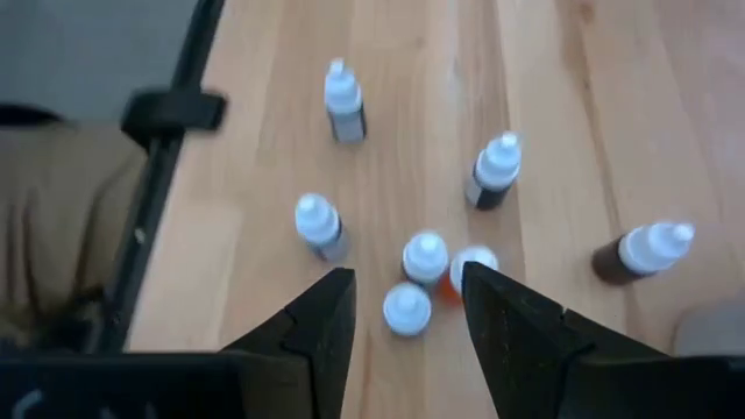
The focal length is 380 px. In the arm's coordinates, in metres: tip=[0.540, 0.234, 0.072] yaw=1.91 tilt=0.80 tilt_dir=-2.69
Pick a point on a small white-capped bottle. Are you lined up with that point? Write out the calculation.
Small white-capped bottle: at (495, 170)
Where the gripper would land, going straight down: (413, 296)
Gap right in the image ≈ 0.036 m
Gap up in the image ≈ 0.053 m
Image right, in the arm's axes = (cos(yaw), sin(yaw)) = (cos(1.91), sin(1.91)) = (-0.333, 0.943)
Image up, in the arm's axes = (-sin(yaw), cos(yaw)) = (-0.943, -0.333)
Move = gap right × image right + gap up × image up = 0.036 × (-0.333, 0.943) + 0.053 × (-0.943, -0.333) = (-0.062, 0.016) m
Goal = tip + move = (0.540, 0.234) + (-0.062, 0.016) = (0.478, 0.250) m
Distance to move = √((-0.062)² + 0.016²) = 0.064 m
Lined up (within 0.02 m)? 0.064 ≥ 0.02, so no
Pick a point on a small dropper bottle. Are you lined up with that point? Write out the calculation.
Small dropper bottle: at (647, 250)
Where the gripper would land, going straight down: (413, 296)
Gap right in the image ≈ 0.088 m
Gap up in the image ≈ 0.017 m
Image right, in the arm's axes = (cos(yaw), sin(yaw)) = (cos(1.91), sin(1.91)) = (-0.333, 0.943)
Image up, in the arm's axes = (-sin(yaw), cos(yaw)) = (-0.943, -0.333)
Move = gap right × image right + gap up × image up = 0.088 × (-0.333, 0.943) + 0.017 × (-0.943, -0.333) = (-0.045, 0.077) m
Goal = tip + move = (0.540, 0.234) + (-0.045, 0.077) = (0.495, 0.311) m
Distance to move = √((-0.045)² + 0.077²) = 0.089 m
Lined up (within 0.02 m)? 0.089 ≥ 0.02, so no
